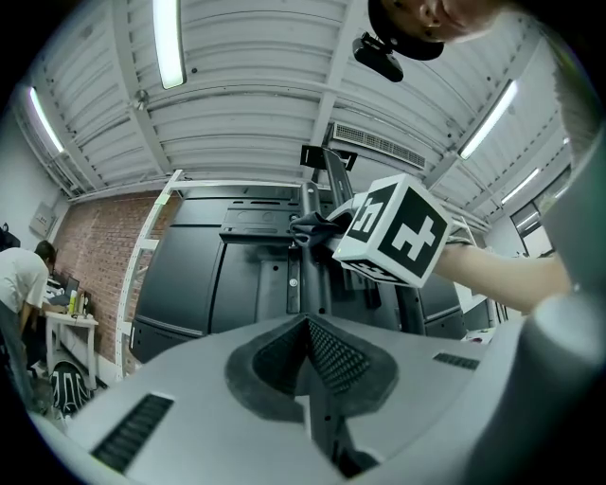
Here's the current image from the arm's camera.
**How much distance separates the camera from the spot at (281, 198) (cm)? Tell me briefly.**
Measured from the camera, the spot at (281, 198) is 52.1 centimetres away.

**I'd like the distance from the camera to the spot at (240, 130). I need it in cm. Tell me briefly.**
Along the camera's viewing axis, the spot at (240, 130) is 125.3 centimetres out.

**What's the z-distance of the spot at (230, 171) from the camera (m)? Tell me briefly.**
The range from the camera to the spot at (230, 171) is 1.695 metres.

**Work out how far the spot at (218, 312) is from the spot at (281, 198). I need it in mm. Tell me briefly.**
The straight-line distance between the spot at (218, 312) and the spot at (281, 198) is 422 millimetres.

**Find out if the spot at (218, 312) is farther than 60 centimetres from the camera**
No

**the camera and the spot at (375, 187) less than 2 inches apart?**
No

